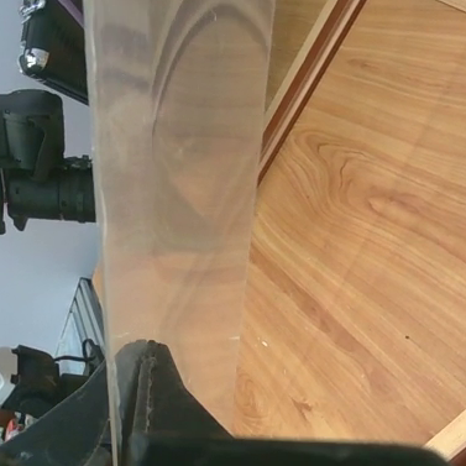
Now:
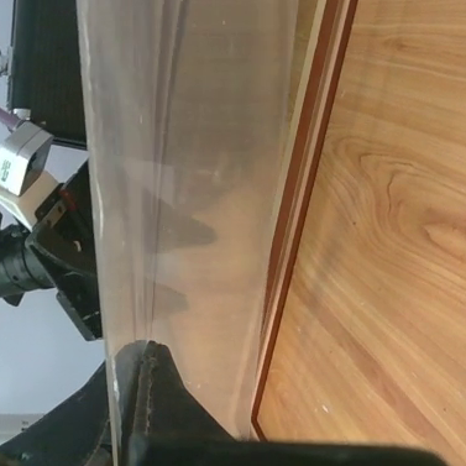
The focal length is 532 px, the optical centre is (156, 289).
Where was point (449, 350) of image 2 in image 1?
[378, 287]
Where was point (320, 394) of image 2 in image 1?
[261, 333]
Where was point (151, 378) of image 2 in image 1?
on the gripper
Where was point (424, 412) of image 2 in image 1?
[353, 333]
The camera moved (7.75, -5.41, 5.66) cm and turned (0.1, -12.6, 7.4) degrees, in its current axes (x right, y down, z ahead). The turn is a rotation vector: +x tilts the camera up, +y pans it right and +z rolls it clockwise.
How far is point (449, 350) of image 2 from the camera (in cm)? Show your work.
Match in image 1: (378, 287)
Lens distortion: small
With the camera's turn undone = (378, 287) rotated by (-0.1, 12.6, -7.4) degrees = (529, 247)
Shift in y = 247 − 350 = -103 px
Pixels from centre = 247 − 289 = -42 px
Depth = (focal length × move down − pixels from centre × move ahead) / shift = (532 × (-5.41) − (-42) × 5.66) / (-103) = (-2878.12 − (-237.72)) / (-103) = -2640.4 / (-103) = 25.6 cm
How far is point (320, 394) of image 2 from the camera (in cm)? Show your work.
Match in image 1: (261, 333)
Lens distortion: small
With the camera's turn undone = (261, 333) rotated by (-0.1, 12.6, -7.4) degrees = (395, 314)
Shift in y = 314 − 394 = -80 px
Pixels from centre = 314 − 289 = 25 px
Depth = (focal length × move down − pixels from centre × move ahead) / shift = (532 × (-5.41) − 25 × 5.66) / (-80) = (-2878.12 − 141.5) / (-80) = -3019.62 / (-80) = 37.7 cm
